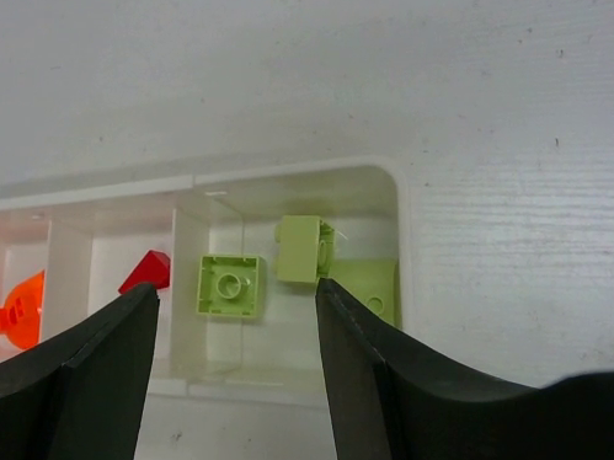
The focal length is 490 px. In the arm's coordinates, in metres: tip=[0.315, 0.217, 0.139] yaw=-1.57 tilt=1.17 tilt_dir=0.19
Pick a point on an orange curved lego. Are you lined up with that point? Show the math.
Orange curved lego: pixel (17, 320)
Where the gripper would land if lowered vertically: (335, 317)
Gap right in the picture ≈ -0.202 m
Gap up in the picture ≈ 0.005 m
Picture right, in the arm's axes = (cos(yaw), sin(yaw)) = (cos(-1.57), sin(-1.57)) = (0.001, -1.000)
Picture up, in the arm's axes = (-sin(yaw), cos(yaw)) = (1.000, 0.001)
Move = gap right × picture right + gap up × picture up = -0.202 × (0.001, -1.000) + 0.005 × (1.000, 0.001) = (0.005, 0.202) m
Goal = tip + move = (0.315, 0.217) + (0.005, 0.202) = (0.320, 0.419) m
Distance to move = √(0.005² + 0.202²) = 0.202 m
Lined up (within 0.02 m)? 0.202 ≥ 0.02, so no
